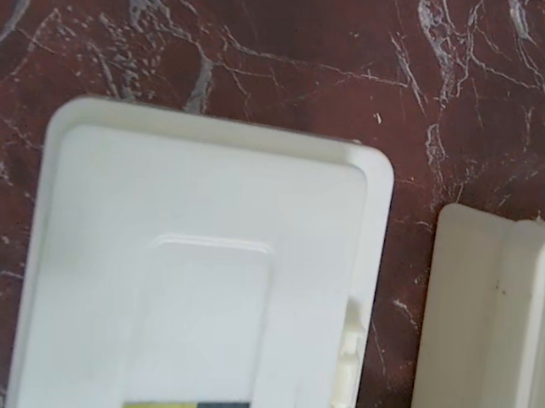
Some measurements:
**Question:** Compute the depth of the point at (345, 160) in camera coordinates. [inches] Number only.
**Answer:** 5.8

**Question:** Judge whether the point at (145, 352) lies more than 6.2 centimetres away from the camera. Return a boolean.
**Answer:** true

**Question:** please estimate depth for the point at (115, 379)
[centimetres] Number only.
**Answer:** 14.1

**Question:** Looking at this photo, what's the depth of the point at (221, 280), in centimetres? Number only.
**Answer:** 14.3

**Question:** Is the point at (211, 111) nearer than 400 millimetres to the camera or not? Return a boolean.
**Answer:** true

